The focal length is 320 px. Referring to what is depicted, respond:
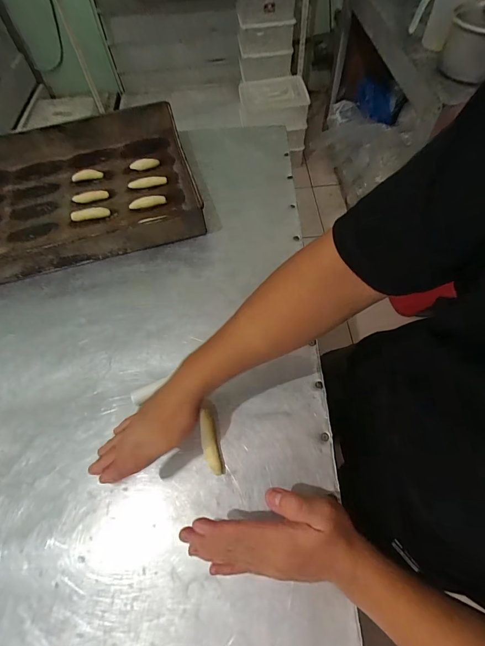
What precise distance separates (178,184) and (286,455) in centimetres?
53.4

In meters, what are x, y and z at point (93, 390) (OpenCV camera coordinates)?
(-0.201, 0.091, 0.432)

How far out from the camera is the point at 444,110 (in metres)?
0.900

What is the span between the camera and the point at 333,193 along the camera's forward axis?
1792 mm

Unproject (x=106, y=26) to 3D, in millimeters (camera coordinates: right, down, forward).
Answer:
(-743, -1617, 1747)

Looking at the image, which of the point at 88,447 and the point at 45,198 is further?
the point at 45,198

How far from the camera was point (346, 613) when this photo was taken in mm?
312

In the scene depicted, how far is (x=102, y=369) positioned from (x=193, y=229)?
0.272 meters

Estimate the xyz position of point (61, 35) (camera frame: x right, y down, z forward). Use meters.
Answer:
(-0.920, -1.457, 1.622)

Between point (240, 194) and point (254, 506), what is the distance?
527mm

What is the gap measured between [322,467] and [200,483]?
0.143m

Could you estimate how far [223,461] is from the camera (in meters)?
0.381

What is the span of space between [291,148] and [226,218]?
1466 mm

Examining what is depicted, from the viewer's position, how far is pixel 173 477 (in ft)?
1.239

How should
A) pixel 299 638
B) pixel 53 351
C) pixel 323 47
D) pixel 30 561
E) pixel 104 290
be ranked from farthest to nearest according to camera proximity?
pixel 323 47, pixel 104 290, pixel 53 351, pixel 30 561, pixel 299 638

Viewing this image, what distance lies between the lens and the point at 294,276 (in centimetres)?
30.0

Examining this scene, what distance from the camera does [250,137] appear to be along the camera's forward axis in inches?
27.27

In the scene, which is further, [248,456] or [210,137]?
[210,137]

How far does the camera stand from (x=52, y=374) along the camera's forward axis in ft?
1.459

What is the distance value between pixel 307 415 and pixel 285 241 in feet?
0.992

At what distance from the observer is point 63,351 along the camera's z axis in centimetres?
46.1

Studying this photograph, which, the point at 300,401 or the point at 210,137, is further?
the point at 210,137

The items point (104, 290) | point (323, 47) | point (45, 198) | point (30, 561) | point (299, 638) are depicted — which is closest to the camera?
point (299, 638)
